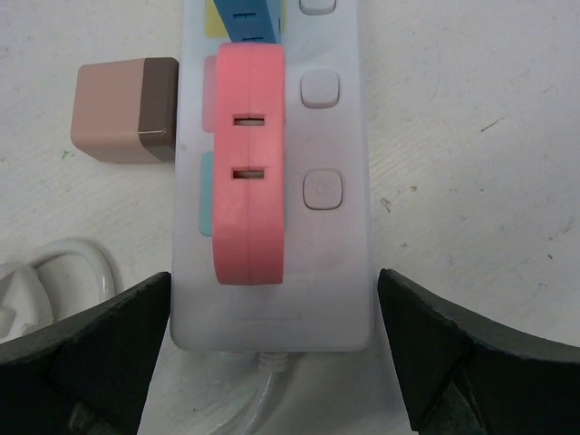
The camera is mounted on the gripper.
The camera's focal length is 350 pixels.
- distance from camera to the point at [515, 344]: 7.5 cm
- distance from camera to the point at [351, 386]: 15.3 cm
- distance from camera to the point at [380, 54]: 17.5 cm
- distance from camera to the point at [538, 42]: 17.1 cm
